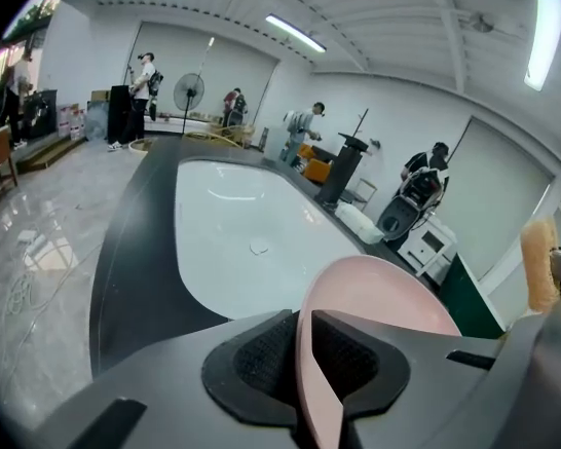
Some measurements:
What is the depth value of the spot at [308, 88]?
3.528 m.

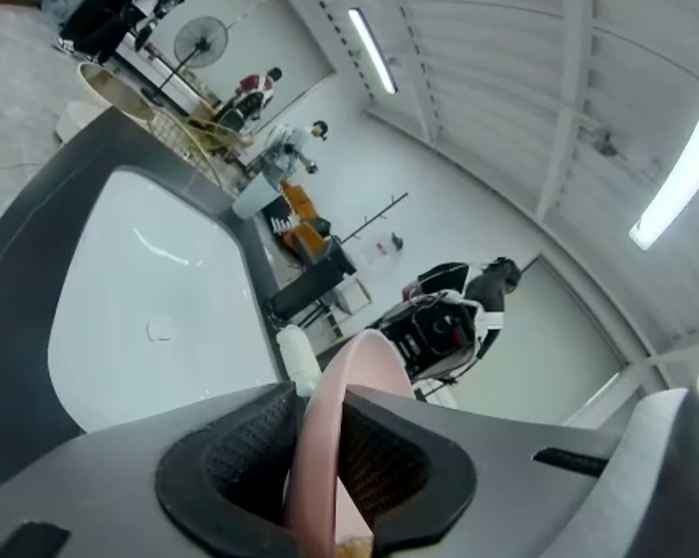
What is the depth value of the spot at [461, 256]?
2.859 m.

